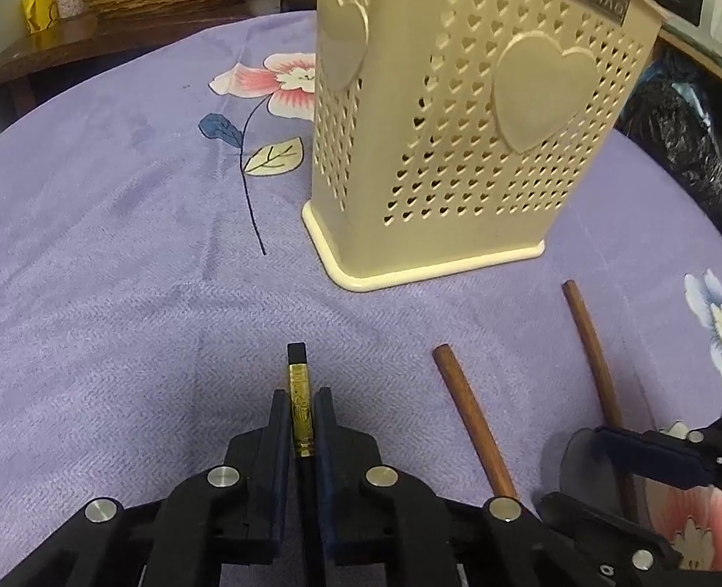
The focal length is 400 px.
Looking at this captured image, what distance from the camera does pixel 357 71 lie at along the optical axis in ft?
0.36

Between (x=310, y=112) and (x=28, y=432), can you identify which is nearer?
(x=28, y=432)

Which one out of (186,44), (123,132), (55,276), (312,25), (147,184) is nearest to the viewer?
(55,276)

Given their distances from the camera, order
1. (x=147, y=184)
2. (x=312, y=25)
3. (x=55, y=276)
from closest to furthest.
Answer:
(x=55, y=276) → (x=147, y=184) → (x=312, y=25)

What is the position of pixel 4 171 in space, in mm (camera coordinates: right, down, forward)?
(-248, -91, 186)

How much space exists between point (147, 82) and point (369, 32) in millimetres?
294

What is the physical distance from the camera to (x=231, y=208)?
0.626 feet

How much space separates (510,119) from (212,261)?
0.446 feet

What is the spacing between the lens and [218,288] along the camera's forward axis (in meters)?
0.16

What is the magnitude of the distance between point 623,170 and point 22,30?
116.0 cm

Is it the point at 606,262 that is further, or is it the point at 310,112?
the point at 310,112

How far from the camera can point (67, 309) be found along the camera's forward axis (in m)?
0.14

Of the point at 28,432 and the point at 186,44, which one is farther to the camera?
the point at 186,44

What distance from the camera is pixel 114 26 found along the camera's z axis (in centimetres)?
47.9

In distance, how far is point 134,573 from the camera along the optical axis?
5.4 centimetres

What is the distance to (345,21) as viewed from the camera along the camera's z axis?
0.10 metres

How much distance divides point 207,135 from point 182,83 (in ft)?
0.36

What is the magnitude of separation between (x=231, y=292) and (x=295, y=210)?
2.44 inches

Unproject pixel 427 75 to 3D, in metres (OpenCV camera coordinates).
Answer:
(0.021, -0.062, 0.101)

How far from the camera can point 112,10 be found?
46.7cm

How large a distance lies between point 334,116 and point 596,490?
17.9 cm

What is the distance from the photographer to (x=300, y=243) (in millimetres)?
184

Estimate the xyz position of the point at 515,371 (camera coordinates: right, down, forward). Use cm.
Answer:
(6.8, 3.3, 16.2)
